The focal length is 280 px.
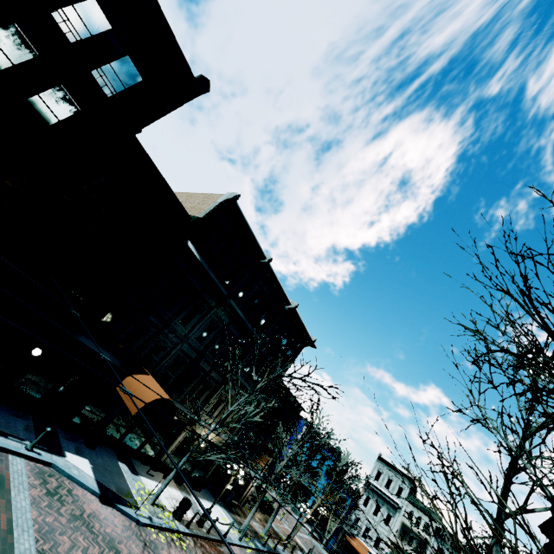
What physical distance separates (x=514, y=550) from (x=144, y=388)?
13.4m

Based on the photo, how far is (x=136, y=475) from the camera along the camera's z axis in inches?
586

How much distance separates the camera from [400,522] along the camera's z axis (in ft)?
122

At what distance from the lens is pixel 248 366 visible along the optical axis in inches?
834

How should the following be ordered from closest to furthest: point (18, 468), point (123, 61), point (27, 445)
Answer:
1. point (18, 468)
2. point (27, 445)
3. point (123, 61)

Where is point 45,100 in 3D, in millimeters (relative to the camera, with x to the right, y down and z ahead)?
(-8464, -6439, 10125)

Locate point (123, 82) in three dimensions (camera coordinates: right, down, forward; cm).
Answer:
(-645, -816, 1162)

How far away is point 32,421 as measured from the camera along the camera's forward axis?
12.0m

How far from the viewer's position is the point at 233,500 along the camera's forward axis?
952 inches

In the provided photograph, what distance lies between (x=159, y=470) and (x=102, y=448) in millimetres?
4696

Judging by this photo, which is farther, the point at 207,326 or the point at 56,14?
the point at 207,326

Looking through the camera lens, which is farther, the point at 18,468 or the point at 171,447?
the point at 171,447

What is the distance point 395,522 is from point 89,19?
55456 mm

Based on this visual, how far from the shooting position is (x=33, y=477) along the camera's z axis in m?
9.62

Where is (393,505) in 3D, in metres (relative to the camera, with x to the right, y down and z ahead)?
(16.30, 31.93, 38.78)

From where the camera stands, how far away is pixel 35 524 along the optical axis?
26.9ft

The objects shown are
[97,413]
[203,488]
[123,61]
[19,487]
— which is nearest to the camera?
[19,487]

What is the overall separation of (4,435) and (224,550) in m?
13.2

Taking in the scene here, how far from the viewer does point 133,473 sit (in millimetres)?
14914

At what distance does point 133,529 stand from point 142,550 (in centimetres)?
95

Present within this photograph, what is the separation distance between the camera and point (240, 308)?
19484 mm

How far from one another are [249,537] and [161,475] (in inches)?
333

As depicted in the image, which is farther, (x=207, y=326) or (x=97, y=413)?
(x=207, y=326)
